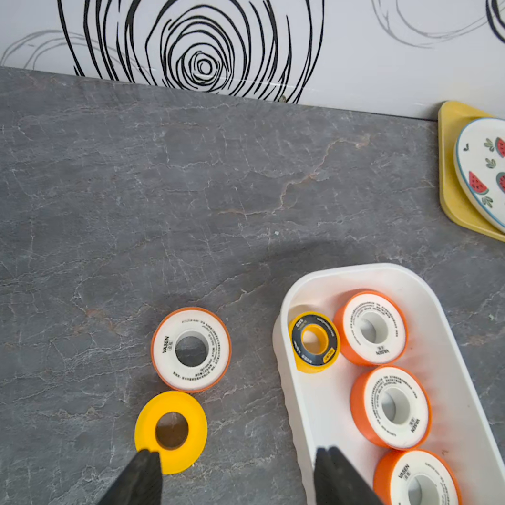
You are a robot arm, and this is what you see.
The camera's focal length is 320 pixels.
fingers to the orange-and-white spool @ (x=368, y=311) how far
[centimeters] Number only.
27.4
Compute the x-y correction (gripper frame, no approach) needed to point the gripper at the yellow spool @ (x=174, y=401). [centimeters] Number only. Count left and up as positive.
+5.2, -11.7
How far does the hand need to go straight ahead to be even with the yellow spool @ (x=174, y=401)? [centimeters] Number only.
13.4
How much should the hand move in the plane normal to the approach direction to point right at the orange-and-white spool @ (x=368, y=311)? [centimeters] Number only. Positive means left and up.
-13.7, -8.9
